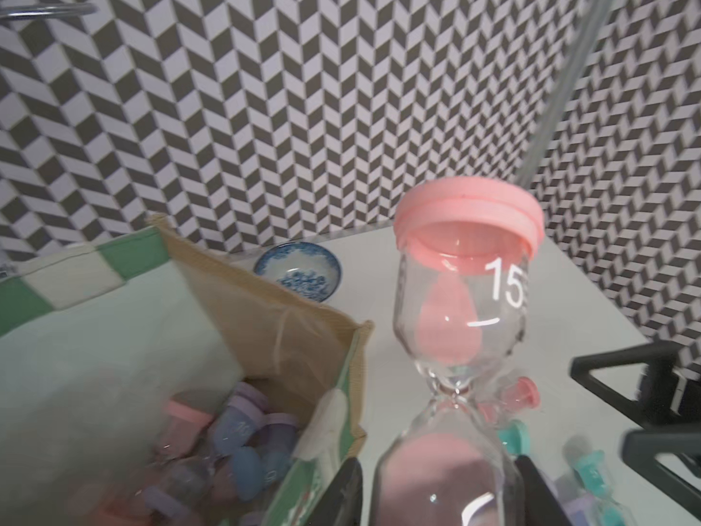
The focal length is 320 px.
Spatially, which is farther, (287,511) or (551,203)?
(551,203)

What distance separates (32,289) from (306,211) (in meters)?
0.41

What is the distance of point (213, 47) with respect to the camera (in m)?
0.43

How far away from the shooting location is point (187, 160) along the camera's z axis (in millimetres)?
508

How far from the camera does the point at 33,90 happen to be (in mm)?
415

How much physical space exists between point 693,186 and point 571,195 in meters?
0.22

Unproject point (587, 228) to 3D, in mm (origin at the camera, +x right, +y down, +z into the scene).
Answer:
(513, -73, 623)

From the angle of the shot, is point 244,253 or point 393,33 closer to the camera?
point 393,33

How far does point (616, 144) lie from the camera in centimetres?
54.2

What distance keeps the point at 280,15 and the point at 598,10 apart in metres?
0.55

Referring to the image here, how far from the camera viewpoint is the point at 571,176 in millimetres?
638

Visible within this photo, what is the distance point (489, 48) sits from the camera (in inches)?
21.28

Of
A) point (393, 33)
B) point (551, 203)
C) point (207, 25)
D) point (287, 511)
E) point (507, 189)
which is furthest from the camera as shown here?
point (551, 203)

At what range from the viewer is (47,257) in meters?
0.26

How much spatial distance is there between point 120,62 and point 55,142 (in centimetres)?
11.9

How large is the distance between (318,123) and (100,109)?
25.2cm

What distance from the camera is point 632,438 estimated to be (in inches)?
5.20

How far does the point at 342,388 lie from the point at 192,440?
25.0cm

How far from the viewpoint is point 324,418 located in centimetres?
19.2

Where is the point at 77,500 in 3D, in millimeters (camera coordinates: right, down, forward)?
(-226, 189, 315)

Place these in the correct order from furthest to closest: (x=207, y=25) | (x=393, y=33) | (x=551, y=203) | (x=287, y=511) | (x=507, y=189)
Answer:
1. (x=551, y=203)
2. (x=393, y=33)
3. (x=207, y=25)
4. (x=287, y=511)
5. (x=507, y=189)

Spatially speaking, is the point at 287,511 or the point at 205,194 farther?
the point at 205,194

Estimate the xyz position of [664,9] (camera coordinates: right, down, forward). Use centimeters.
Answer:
(49.2, -37.9, 44.3)
